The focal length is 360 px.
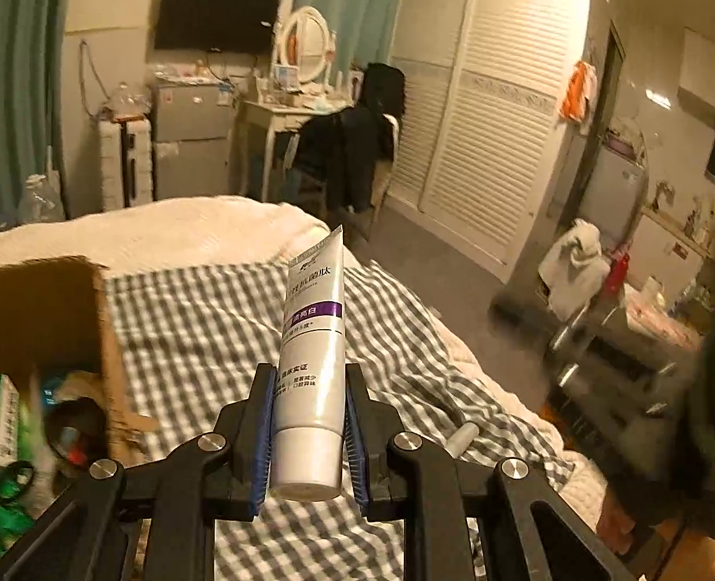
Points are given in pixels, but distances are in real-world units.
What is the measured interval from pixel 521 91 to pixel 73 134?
2642 mm

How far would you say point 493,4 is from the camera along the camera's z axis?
1.62m

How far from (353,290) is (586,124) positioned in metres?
2.02

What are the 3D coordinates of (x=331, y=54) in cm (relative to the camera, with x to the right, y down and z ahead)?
(-12.6, -161.1, 207.5)

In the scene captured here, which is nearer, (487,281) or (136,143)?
(136,143)

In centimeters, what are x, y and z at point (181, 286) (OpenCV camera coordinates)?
(-23.0, -0.5, 43.1)

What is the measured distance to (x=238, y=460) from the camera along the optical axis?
0.08 m

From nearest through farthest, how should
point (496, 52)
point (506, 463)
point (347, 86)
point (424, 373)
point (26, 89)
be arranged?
point (506, 463), point (424, 373), point (26, 89), point (496, 52), point (347, 86)

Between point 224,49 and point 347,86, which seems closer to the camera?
point 224,49

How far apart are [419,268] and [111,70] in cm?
214.9

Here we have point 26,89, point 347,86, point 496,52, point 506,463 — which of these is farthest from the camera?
point 347,86

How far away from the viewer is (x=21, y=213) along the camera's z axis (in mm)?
1082

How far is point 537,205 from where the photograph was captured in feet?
6.24

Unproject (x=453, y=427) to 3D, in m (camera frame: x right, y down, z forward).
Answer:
(0.113, 0.156, 0.381)

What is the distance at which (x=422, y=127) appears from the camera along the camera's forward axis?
239.8 centimetres

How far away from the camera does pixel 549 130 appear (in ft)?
5.59

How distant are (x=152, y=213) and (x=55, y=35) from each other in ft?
5.77

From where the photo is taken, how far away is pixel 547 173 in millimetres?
1794

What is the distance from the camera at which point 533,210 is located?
6.332 feet

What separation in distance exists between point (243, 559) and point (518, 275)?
227.5cm

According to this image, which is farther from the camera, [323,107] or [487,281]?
[487,281]

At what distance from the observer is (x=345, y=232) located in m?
2.22

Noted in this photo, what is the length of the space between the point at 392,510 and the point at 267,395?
5.1cm
